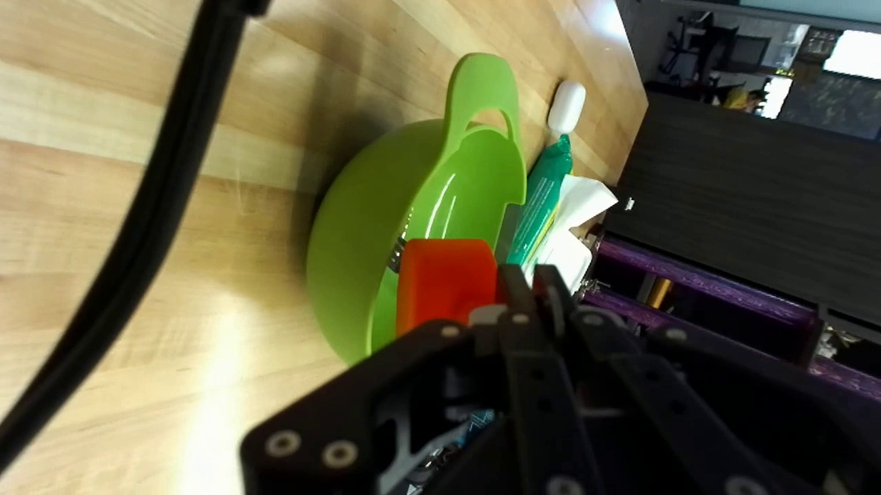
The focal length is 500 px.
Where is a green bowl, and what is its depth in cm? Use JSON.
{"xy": [387, 188], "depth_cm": 26.4}
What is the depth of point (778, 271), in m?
1.19
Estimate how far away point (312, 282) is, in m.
0.29
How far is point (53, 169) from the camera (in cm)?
19.6
